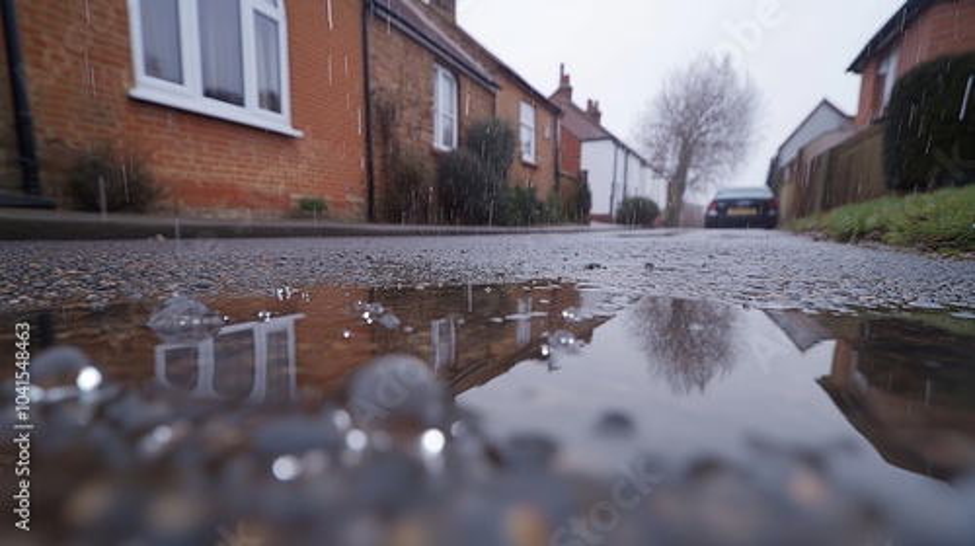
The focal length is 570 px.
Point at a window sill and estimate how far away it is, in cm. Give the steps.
Pixel: (215, 112)
Edge pixels: (129, 90), (303, 133)
Size in the image = sqrt((303 - 129)^2 + (133 - 90)^2) = 179 px
Physical size ≈ 150.0 cm
Distance from the camera = focal length * physical size / size in the image = 570 * 150.0 / 179 = 477.7 cm
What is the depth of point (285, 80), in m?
5.74
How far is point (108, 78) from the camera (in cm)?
430.4
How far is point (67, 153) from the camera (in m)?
4.13
